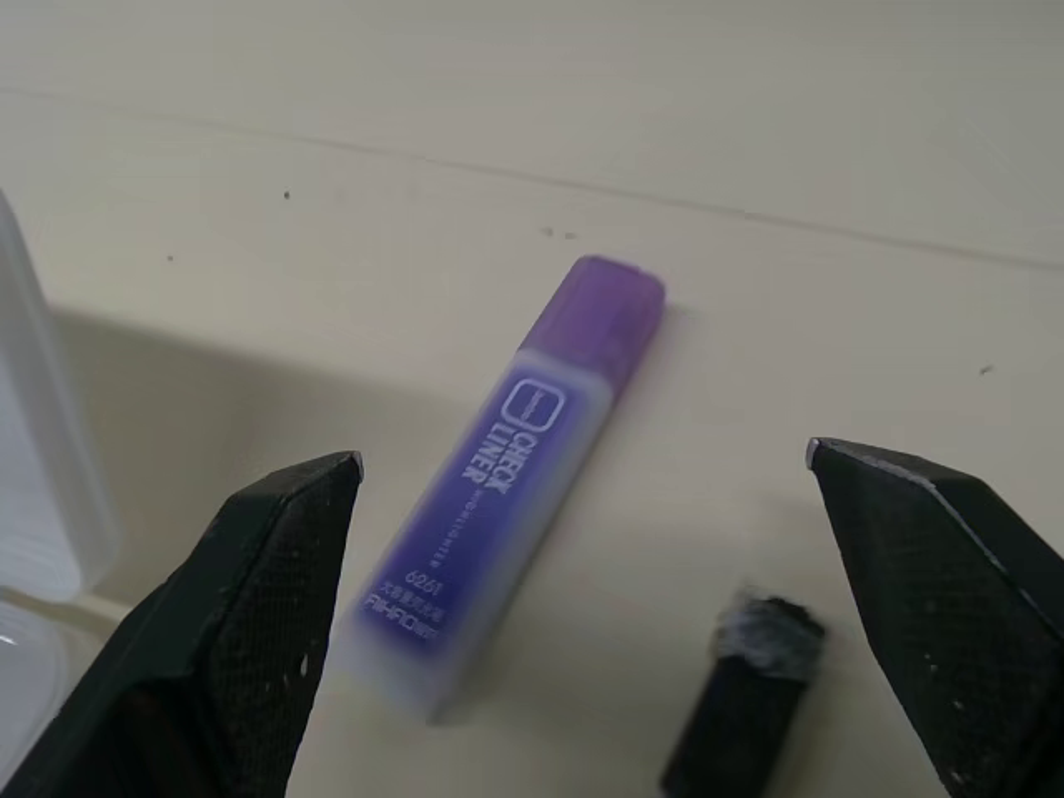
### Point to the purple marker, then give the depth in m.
(507, 492), 0.14 meters

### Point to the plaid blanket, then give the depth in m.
No plaid blanket visible

